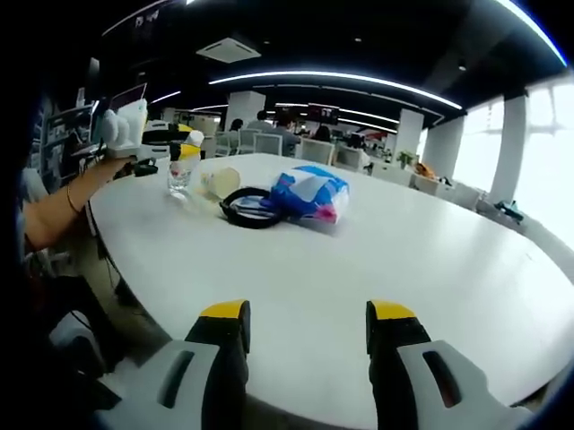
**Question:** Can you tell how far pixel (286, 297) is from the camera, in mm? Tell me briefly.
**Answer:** From the lens, pixel (286, 297) is about 185 millimeters away.

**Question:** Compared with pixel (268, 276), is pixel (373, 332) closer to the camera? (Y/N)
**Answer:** Y.

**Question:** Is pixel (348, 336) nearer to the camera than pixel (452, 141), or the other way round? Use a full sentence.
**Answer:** When pixel (452, 141) and pixel (348, 336) are compared by distance to the camera, the closer is pixel (348, 336).

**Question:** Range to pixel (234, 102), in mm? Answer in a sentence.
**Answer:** The distance between the camera and pixel (234, 102) comes out to 4454 millimeters.

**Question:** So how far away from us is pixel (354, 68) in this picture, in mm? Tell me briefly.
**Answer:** Along the camera's viewing axis, pixel (354, 68) is 3131 millimeters out.

